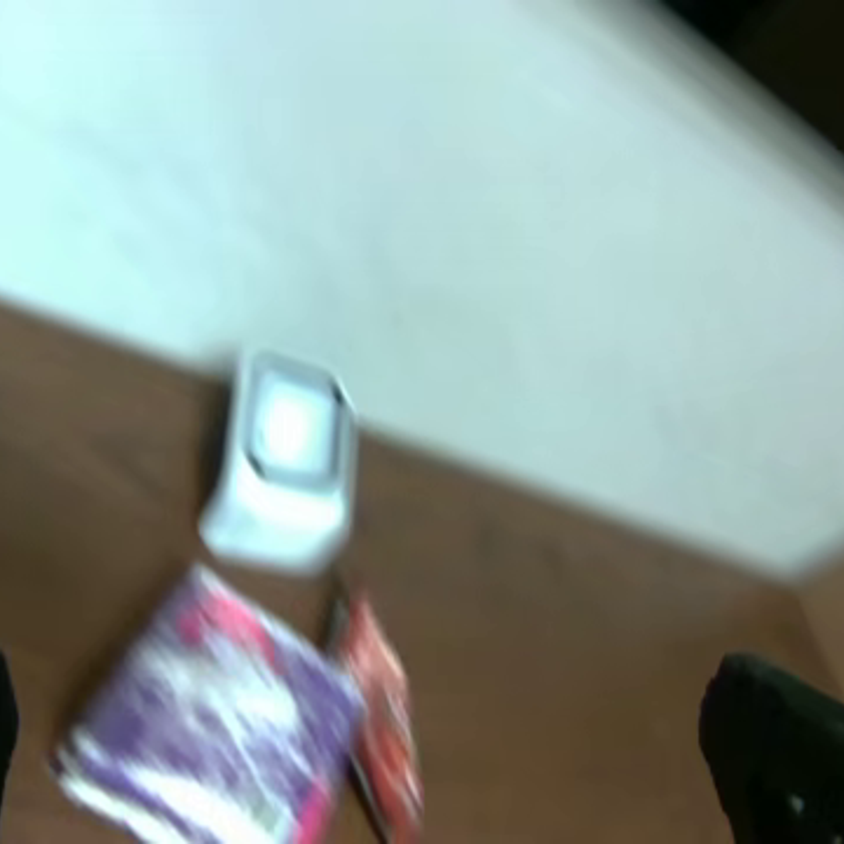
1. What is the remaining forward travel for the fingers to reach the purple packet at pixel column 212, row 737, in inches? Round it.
Still 8 in.
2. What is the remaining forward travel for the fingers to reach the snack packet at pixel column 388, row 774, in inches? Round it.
Still 9 in.
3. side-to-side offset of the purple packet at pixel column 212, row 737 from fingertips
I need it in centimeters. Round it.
Approximately 7 cm left.
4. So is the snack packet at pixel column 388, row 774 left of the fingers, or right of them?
The snack packet at pixel column 388, row 774? right.
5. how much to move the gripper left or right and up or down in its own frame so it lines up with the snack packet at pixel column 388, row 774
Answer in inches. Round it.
Shift 1 in right and 12 in down.
